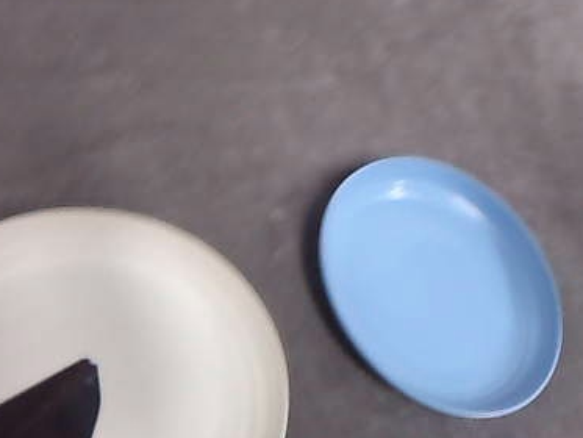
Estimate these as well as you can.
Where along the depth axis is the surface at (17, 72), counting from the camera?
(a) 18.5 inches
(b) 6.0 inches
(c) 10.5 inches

(a) 18.5 inches

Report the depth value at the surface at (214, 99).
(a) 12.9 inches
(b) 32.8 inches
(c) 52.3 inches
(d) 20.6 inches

(d) 20.6 inches

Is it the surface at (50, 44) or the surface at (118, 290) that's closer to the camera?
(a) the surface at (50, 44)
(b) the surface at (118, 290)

(b) the surface at (118, 290)

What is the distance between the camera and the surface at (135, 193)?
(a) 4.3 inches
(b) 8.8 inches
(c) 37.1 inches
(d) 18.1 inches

(d) 18.1 inches

